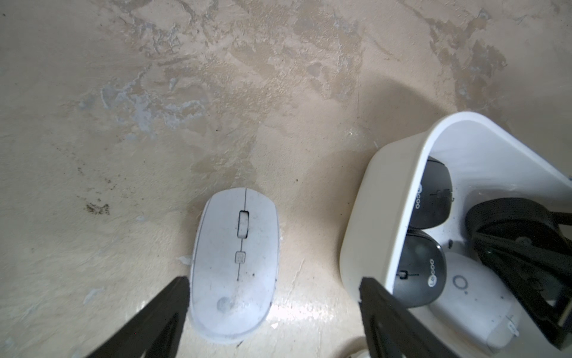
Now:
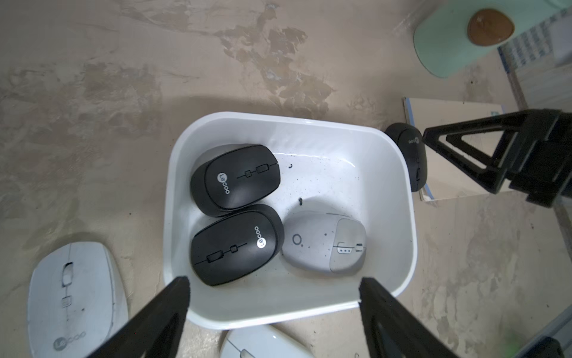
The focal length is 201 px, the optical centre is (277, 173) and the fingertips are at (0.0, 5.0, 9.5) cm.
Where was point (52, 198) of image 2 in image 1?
[234, 126]
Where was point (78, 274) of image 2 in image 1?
[253, 229]
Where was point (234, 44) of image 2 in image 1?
[441, 40]
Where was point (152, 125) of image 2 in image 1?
[344, 92]
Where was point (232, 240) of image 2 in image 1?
[404, 264]
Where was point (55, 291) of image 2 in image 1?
[229, 239]
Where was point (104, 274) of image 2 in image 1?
[274, 242]
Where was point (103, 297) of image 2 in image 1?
[270, 268]
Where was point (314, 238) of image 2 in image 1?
[485, 293]
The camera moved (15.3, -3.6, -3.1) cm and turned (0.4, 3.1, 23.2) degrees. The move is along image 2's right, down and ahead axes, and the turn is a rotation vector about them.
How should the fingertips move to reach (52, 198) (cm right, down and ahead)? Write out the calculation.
In image 1: (234, 126)
Lens distortion: small
With the camera's turn undone = (234, 126) rotated by (-0.4, -3.1, -23.2) degrees = (208, 150)
Shift in x = 208 - 52 = 156 px
Pixels from centre = 208 - 277 = -69 px
Depth = (focal length * move right - pixels from centre * move ahead) / shift = (201 * 15.3 - (-69) * (-3.1)) / 156 = (3075.3 - 213.9) / 156 = 2861.4 / 156 = 18.3 cm
Right of the camera ≈ -20.6 cm
Down from the camera ≈ 2.1 cm
From the fingertips = (right, down, depth) - fingertips = (-20.6, 2.1, 18.3) - (0.0, 5.0, 9.5) = (-20.6, -2.9, 8.8) cm
If I closed now, would that point be between the fingertips? no
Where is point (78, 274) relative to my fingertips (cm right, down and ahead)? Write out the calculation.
In image 1: (253, 229)
Lens distortion: small
With the camera's turn undone = (253, 229) rotated by (-0.4, -3.1, -23.2) degrees = (267, 238)
Shift in x = 267 - 78 = 189 px
Pixels from centre = 267 - 277 = -10 px
Depth = (focal length * move right - pixels from centre * move ahead) / shift = (201 * 15.3 - (-10) * (-3.1)) / 189 = (3075.3 - 31) / 189 = 3044.3 / 189 = 16.1 cm
Right of the camera ≈ -16.0 cm
Down from the camera ≈ 7.6 cm
From the fingertips = (right, down, depth) - fingertips = (-16.0, 7.6, 16.1) - (0.0, 5.0, 9.5) = (-16.0, 2.6, 6.6) cm
If I closed now, would that point be between the fingertips? no
